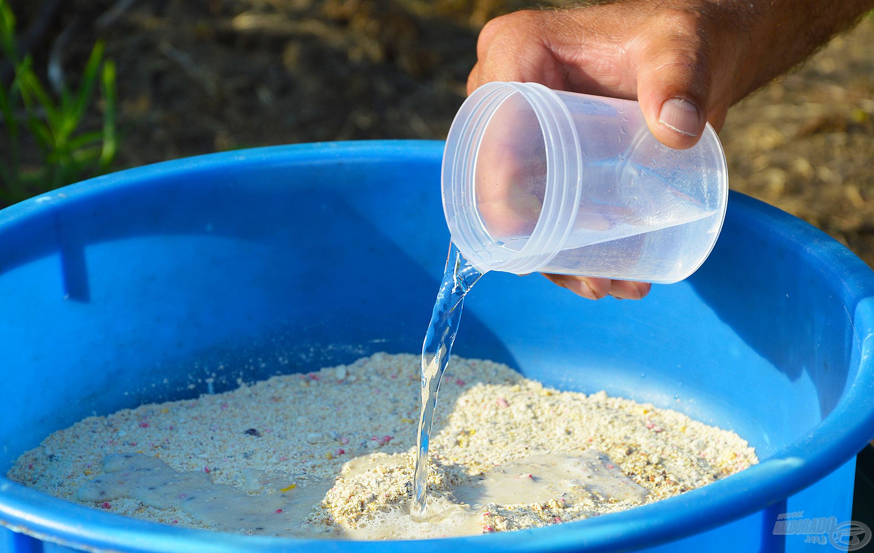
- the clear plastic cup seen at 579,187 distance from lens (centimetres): 46.5
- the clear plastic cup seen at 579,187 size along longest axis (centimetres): 10.0
